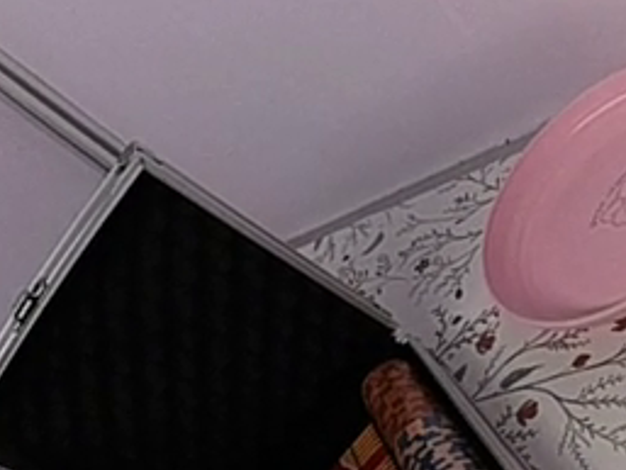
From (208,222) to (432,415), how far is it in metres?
0.159

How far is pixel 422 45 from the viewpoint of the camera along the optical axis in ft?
2.021

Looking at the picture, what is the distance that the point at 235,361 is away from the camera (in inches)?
19.43

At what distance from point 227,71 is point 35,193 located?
0.259 metres

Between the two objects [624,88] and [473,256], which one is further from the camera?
[473,256]

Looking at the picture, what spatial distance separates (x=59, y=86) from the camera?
0.827 m

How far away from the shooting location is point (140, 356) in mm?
468

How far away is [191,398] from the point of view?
493 mm

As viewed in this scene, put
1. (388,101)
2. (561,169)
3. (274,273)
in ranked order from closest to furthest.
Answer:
(274,273), (561,169), (388,101)

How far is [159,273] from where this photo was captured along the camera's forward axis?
451 mm

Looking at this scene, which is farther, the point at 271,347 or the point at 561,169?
the point at 561,169

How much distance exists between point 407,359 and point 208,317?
13.0cm

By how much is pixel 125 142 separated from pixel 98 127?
0.109 feet

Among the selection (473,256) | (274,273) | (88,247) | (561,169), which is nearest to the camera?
(88,247)

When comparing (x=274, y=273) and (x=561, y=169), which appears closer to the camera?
(x=274, y=273)

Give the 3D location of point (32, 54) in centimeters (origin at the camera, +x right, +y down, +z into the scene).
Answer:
(-28.7, -18.1, 80.3)

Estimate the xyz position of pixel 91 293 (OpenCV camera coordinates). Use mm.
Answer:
(-120, 30, 440)

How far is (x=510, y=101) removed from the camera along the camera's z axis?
24.67 inches

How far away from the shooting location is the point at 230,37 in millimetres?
685

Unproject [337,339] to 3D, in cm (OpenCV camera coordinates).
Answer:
(1.5, 6.4, 50.7)

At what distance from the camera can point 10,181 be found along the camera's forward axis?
82.0cm

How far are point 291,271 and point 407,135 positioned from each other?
10.54 inches

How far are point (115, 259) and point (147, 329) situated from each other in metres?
0.049
